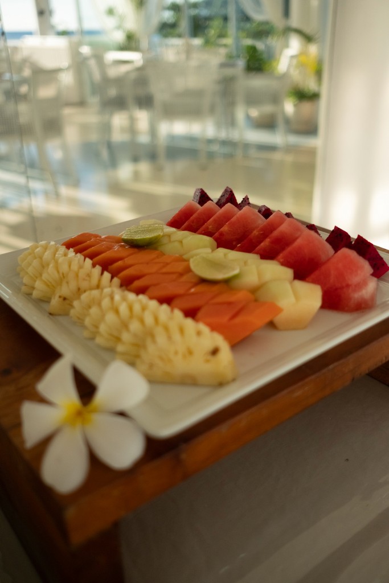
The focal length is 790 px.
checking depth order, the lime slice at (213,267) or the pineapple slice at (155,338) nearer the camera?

The pineapple slice

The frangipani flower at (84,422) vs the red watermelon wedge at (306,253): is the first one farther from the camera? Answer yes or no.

No

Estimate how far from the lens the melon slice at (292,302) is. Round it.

54 centimetres

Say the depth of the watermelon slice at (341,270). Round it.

58 centimetres

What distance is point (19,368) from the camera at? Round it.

54 centimetres

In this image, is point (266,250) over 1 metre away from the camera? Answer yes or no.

No

